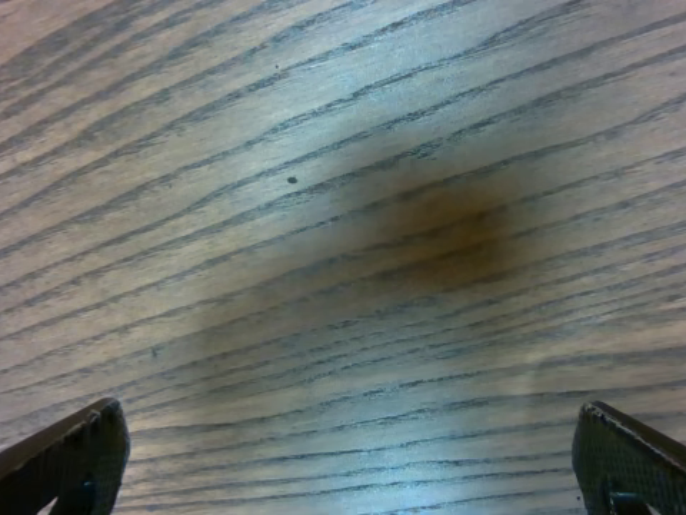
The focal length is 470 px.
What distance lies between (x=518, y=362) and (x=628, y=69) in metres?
0.077

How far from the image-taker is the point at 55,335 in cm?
13.9

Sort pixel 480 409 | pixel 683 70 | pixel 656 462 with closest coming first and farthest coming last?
pixel 656 462 < pixel 683 70 < pixel 480 409

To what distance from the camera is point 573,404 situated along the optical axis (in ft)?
0.406

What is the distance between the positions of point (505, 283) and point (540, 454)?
50 millimetres

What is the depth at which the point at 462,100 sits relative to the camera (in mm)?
113

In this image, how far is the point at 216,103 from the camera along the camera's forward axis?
12.0 centimetres

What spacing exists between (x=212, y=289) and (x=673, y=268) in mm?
120

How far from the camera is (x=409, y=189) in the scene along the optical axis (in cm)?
11.8

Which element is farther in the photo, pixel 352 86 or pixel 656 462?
pixel 352 86

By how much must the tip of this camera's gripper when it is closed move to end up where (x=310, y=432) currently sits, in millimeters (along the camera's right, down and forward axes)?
(-10, 17, 40)

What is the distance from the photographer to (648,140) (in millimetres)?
109

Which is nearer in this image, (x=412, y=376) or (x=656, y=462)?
(x=656, y=462)

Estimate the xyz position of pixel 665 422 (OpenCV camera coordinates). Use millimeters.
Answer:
(86, 44, 122)

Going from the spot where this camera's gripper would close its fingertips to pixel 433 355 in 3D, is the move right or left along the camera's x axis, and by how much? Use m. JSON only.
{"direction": "right", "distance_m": 0.024}

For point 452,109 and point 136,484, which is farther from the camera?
point 136,484

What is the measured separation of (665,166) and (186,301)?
0.129 metres

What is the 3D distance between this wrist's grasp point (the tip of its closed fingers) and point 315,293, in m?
0.041

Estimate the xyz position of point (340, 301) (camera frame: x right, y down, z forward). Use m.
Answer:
(-0.001, 0.012, 0.126)

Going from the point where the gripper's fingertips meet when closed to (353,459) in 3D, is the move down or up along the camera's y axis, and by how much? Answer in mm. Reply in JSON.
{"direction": "down", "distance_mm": 25}

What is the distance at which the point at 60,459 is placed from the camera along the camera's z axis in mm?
74

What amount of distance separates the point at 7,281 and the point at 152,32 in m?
0.085

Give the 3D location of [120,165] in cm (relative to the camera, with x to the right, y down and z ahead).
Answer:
(-6.1, -2.5, 12.7)

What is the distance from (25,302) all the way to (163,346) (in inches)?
1.76

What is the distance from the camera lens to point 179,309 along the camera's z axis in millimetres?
133

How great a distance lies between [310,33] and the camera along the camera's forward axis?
0.114 meters

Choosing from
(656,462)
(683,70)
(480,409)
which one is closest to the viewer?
(656,462)
